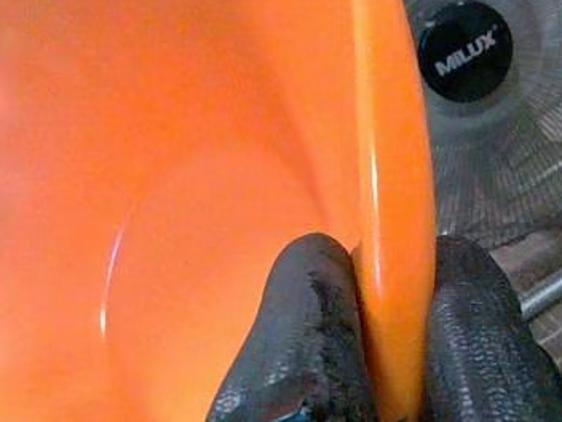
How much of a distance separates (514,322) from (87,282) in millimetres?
147

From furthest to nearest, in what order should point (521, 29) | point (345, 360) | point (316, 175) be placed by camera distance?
point (521, 29) → point (316, 175) → point (345, 360)

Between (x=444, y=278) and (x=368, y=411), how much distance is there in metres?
0.02

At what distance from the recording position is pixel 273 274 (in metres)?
0.08

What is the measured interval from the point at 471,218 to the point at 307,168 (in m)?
0.61

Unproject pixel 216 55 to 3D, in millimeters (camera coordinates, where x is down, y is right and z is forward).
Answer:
(-35, -14, 146)

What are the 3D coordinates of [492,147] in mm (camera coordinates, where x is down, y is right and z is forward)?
(-64, 216, 650)

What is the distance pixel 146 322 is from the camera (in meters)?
0.18

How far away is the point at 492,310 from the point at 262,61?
0.08 metres

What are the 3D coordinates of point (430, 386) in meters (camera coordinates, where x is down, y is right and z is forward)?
(0.018, 0.015, 0.065)

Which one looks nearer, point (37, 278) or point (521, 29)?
point (37, 278)

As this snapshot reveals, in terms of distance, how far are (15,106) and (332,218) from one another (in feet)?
0.39

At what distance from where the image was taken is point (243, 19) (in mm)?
132

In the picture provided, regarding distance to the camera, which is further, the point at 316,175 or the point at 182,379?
the point at 182,379

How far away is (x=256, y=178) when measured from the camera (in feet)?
0.48

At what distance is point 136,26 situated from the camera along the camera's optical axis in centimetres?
16.2

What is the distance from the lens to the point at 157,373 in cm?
17.4

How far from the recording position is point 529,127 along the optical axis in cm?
64.3

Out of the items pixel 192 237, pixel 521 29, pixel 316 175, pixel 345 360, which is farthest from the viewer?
pixel 521 29

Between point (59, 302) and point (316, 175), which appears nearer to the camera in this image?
point (316, 175)

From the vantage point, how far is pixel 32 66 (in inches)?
7.39

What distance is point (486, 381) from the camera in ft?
0.20
